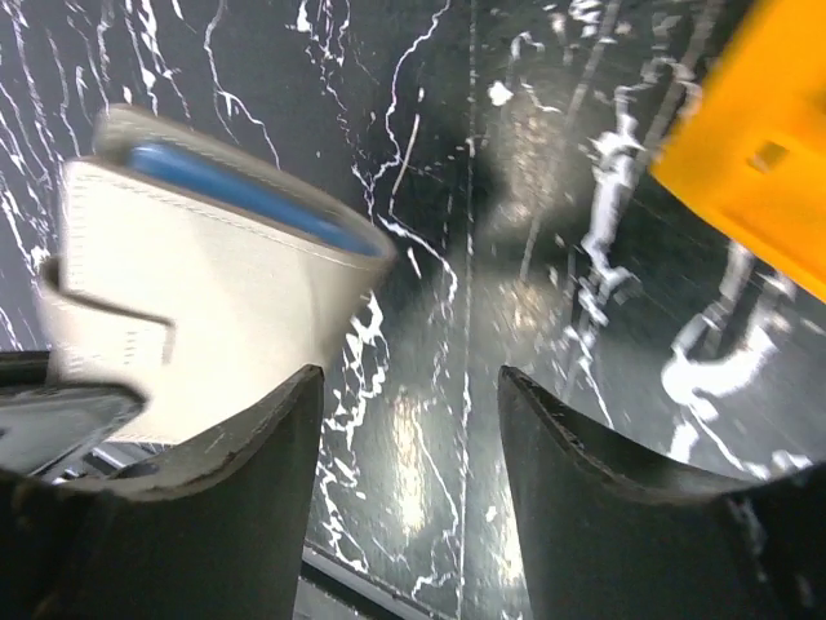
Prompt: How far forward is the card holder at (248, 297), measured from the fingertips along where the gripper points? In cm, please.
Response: About 0.9 cm

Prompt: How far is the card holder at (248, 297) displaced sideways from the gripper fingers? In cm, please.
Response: Left: 4.3 cm

